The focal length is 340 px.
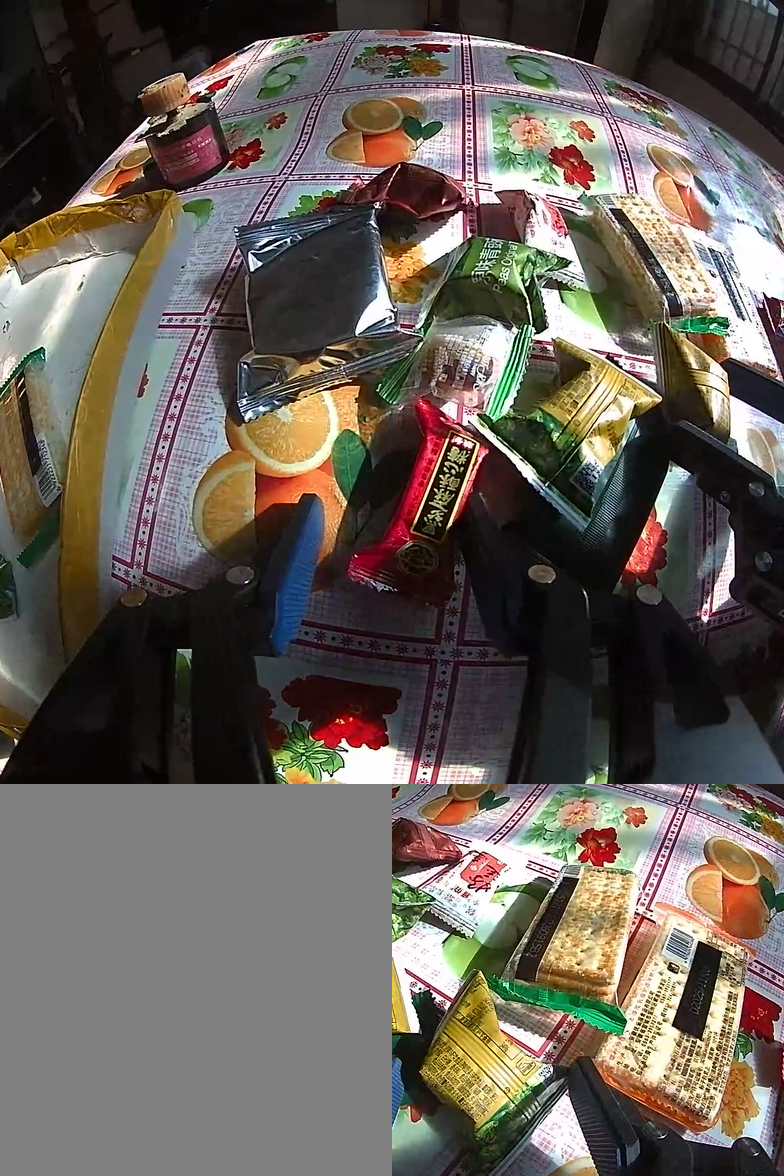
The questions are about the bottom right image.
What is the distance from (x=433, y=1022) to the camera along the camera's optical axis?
130 mm

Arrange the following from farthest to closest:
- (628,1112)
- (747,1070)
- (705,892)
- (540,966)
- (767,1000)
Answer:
(705,892), (767,1000), (747,1070), (540,966), (628,1112)

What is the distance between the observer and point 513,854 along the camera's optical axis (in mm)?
232

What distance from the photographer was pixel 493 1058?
106 millimetres

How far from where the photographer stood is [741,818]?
0.27 m

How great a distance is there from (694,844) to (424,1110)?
0.25 metres

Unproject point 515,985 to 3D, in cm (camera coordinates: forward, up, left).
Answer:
(13.7, -0.3, 3.0)

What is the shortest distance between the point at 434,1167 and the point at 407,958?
0.10 metres

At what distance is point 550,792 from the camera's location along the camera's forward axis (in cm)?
26.9

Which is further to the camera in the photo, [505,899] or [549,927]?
[505,899]

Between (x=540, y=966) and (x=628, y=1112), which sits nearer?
(x=628, y=1112)

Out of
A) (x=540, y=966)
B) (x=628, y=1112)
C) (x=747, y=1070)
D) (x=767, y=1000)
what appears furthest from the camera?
(x=767, y=1000)

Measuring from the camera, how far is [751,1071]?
0.531 feet

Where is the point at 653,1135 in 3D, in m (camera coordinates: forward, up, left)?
(0.080, -0.039, -0.019)

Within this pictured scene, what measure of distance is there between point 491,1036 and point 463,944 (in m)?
0.08

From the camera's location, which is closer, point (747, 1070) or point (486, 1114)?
point (486, 1114)

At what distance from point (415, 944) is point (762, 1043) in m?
0.20

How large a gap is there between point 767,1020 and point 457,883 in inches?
7.64

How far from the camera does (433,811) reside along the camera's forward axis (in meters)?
0.26

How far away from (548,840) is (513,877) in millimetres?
53

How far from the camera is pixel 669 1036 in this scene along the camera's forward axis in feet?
0.46

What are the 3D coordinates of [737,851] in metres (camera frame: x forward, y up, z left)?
(0.240, 0.097, -0.126)

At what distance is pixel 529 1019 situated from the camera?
0.494ft
